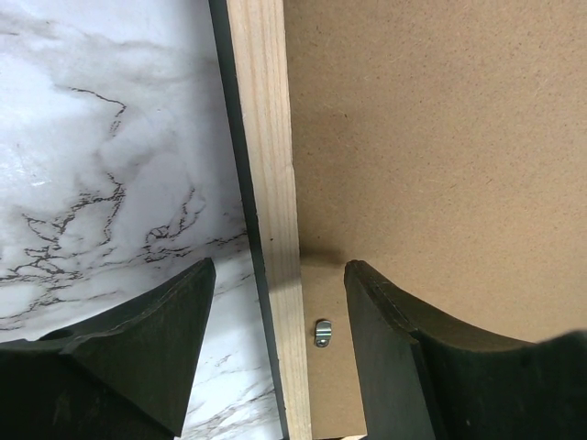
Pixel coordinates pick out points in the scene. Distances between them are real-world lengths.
**Any idea how far point column 377, row 73 is from point column 97, row 66? Round it.**
My estimate is 8 centimeters.

**Quick one: depth of point column 97, row 66? Round it.**
10 centimeters.

**Does the camera see point column 377, row 73 at a greater distance than point column 66, row 310? (yes/no)**
no

**Tell me the distance from the viewpoint to point column 508, row 287. Round it.**
Around 18 centimeters.

**Does point column 395, row 102 appear closer to the camera than point column 487, row 305 in this picture? (yes/no)**
yes

**From this vantage point, how far off is point column 308, row 254? Round it.**
About 15 centimeters.

